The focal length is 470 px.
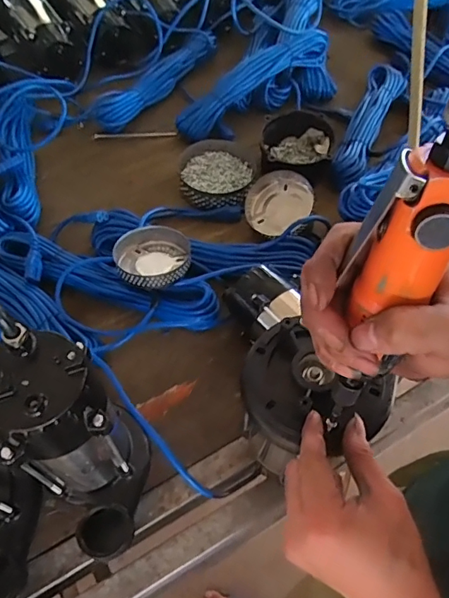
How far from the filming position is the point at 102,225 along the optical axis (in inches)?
29.22

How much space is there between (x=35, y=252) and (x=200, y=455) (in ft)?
1.25

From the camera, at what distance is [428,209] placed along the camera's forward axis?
0.653 feet

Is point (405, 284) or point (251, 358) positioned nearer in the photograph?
point (405, 284)

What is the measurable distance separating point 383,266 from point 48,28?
103.5cm

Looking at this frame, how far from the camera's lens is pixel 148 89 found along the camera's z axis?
975 mm

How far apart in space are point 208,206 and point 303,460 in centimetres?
57.0

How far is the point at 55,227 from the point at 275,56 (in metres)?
0.53

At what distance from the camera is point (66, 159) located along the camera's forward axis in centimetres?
91.9

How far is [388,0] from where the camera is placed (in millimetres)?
1160

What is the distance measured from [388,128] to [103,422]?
84.4 centimetres

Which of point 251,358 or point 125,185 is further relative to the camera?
point 125,185

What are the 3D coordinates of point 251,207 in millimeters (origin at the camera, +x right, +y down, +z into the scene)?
(44, -146, 778)

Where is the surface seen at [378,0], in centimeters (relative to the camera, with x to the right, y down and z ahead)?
(36.4, -70.1, 116.4)

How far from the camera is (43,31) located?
38.77 inches

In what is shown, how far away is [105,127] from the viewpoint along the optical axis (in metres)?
0.92

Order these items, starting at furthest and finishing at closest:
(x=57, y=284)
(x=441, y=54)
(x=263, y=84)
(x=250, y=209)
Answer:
(x=441, y=54)
(x=263, y=84)
(x=250, y=209)
(x=57, y=284)

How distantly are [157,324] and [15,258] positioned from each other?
0.24 m

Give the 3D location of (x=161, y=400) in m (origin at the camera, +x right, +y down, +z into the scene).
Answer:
(-0.084, 0.137, 0.621)

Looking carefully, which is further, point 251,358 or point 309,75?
point 309,75

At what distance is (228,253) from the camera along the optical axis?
0.72m

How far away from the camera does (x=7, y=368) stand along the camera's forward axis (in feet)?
1.18

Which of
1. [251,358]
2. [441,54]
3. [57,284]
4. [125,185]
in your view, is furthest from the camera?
[441,54]
